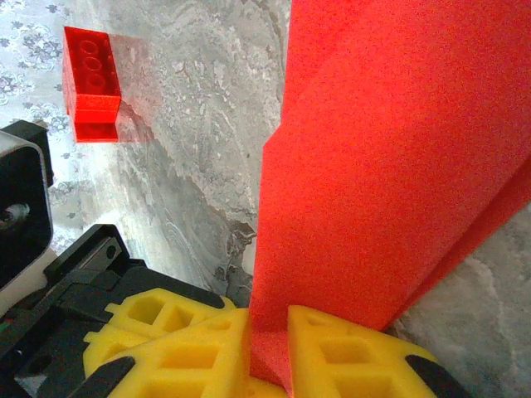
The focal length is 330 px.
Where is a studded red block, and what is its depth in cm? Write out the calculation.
Position in the image: (91, 86)
Edge pixels: (92, 31), (92, 141)
Size in the image = 141 - 31 = 110 px
Physical size ~ 9.0 cm
Depth = focal length * physical size / size in the image = 330 * 9.0 / 110 = 27.0 cm
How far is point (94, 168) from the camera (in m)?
0.399
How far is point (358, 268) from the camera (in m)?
0.072
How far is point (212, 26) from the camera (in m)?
0.128
